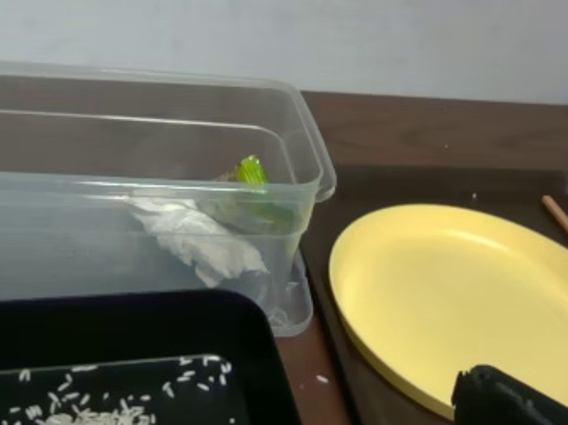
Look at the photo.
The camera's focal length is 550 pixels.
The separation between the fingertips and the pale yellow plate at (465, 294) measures thirty centimetres.
